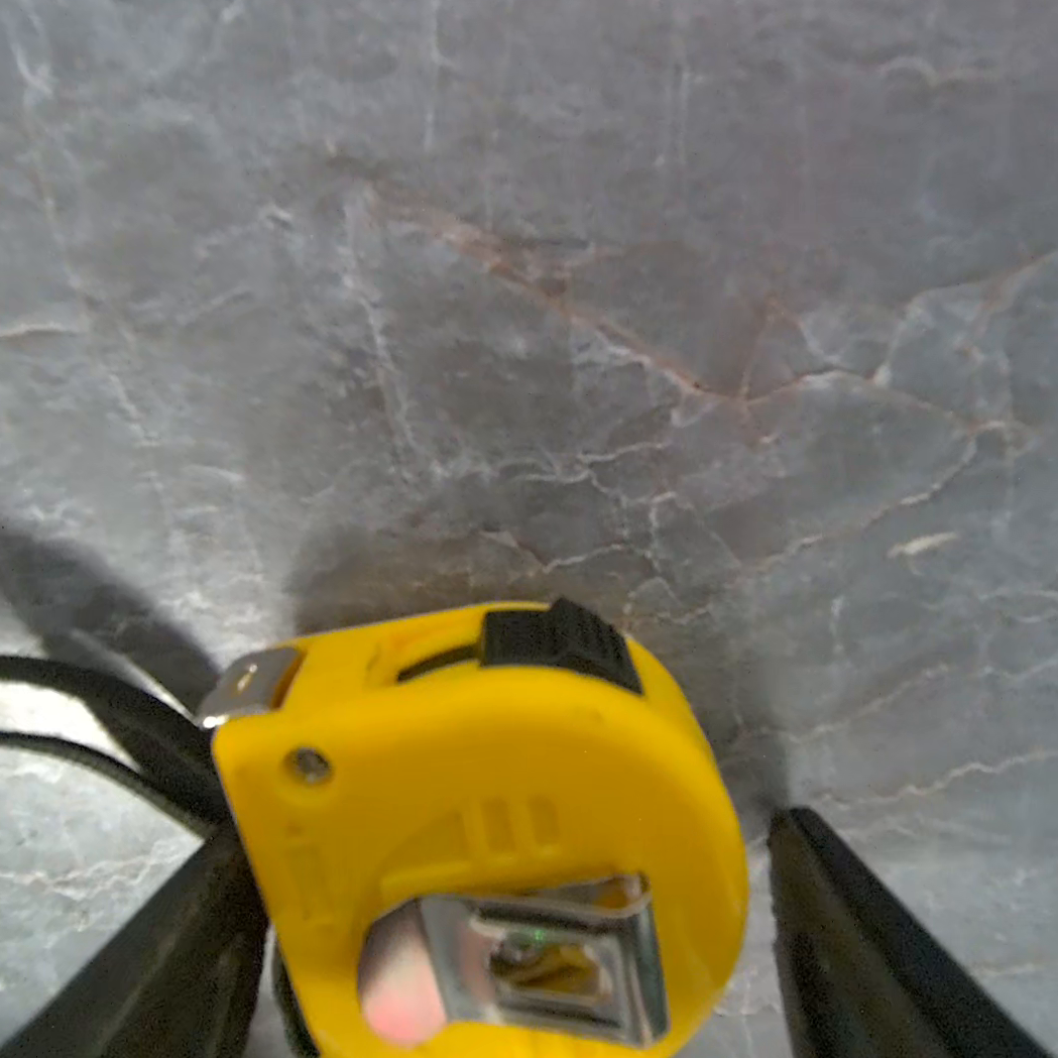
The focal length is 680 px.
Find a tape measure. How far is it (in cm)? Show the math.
Position in the image: (483, 810)
Edges: (274, 925), (719, 778)
Size in pixels = sqrt((719 - 274)^2 + (925 - 778)^2) = 469 px
True size ≈ 5.1 cm
Distance from the camera = focal length * true size / size in pixels = 680 * 5.1 / 469 = 7.4 cm
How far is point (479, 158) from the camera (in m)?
0.08
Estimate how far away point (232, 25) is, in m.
0.07
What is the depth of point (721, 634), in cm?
9.1
